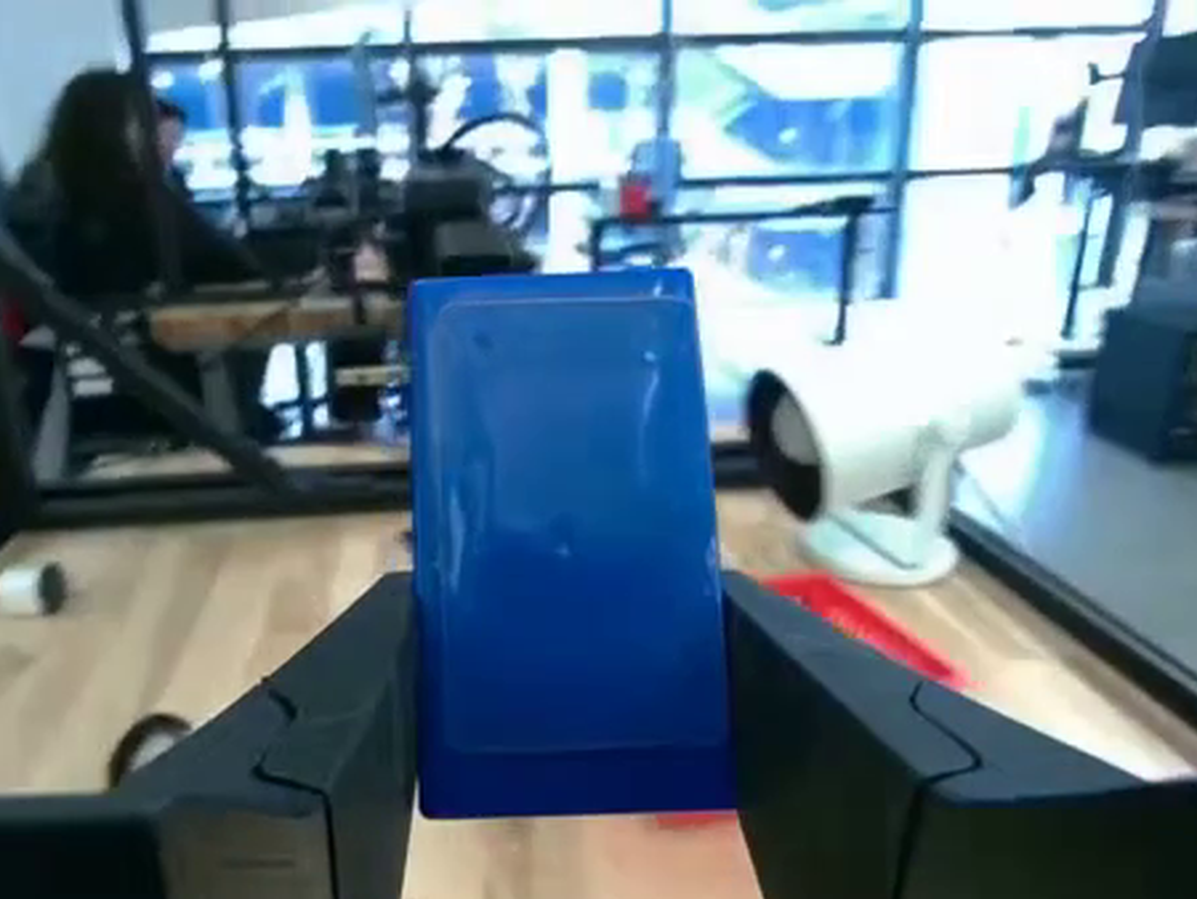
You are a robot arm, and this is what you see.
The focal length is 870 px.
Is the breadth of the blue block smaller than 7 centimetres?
Yes.
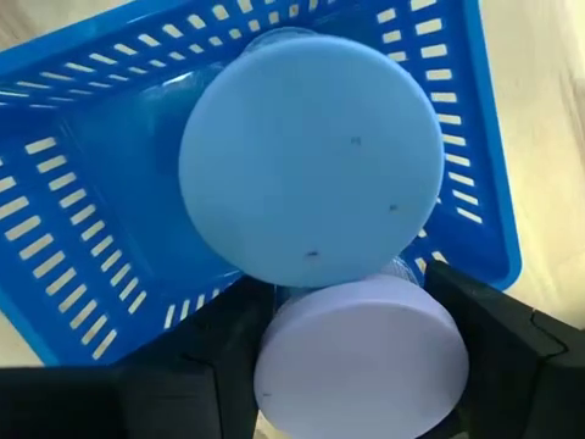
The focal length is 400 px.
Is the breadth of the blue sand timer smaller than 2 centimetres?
No.
